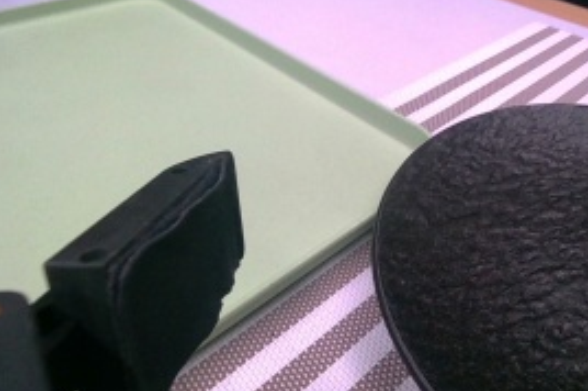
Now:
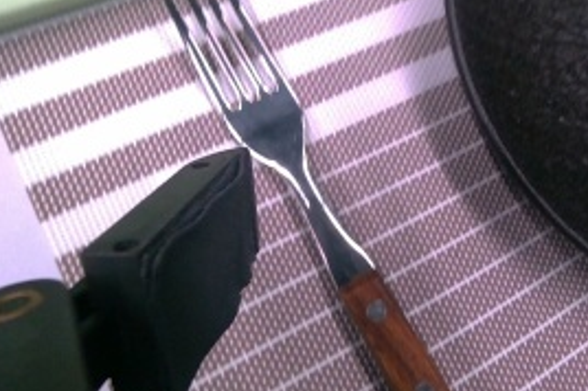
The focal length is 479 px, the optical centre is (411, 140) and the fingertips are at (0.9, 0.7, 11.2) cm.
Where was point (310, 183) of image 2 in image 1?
out of view
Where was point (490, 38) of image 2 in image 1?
[443, 347]
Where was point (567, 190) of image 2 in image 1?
out of view
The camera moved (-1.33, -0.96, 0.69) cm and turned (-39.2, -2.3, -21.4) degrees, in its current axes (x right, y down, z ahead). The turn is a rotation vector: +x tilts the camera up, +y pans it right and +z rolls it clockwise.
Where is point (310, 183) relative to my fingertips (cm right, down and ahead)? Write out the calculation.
Same point in image 1: out of view, so can't triangulate
Depth by eye ≈ 15.2 cm
Right of the camera = (x - centre x) * depth / focal length = (310 - 411) * 15.2 / 479 = -3.2 cm
Down from the camera = (y - centre y) * depth / focal length = (183 - 140) * 15.2 / 479 = 1.4 cm
Offset = (right, down, depth) - fingertips = (-3.2, 1.4, 15.2) - (0.9, 0.7, 11.2) = (-4.1, 0.7, 4.0) cm
Would closing now pinch that exact spot? no
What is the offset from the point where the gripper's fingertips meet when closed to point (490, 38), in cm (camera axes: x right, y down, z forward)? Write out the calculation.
Same point in image 1: (443, 347)
Lens distortion: small
With the camera's turn undone = (443, 347) rotated by (39.2, 2.3, 21.4) degrees = (447, 13)
Disparity in x = 447 - 490 = -43 px
Pixels from centre = 447 - 411 = 36 px
Depth = (focal length * move right - pixels from centre * move ahead) / disparity = (479 * (-1.33) - 36 * 0.69) / (-43) = (-637.07 - 24.84) / (-43) = -661.91 / (-43) = 15.4 cm
Right of the camera = (x - centre x) * depth / focal length = (490 - 411) * 15.4 / 479 = 2.5 cm
Down from the camera = (y - centre y) * depth / focal length = (38 - 140) * 15.4 / 479 = -3.3 cm
Offset = (right, down, depth) - fingertips = (2.5, -3.3, 15.4) - (0.9, 0.7, 11.2) = (1.6, -4.0, 4.2) cm
Would closing now pinch that exact spot? no
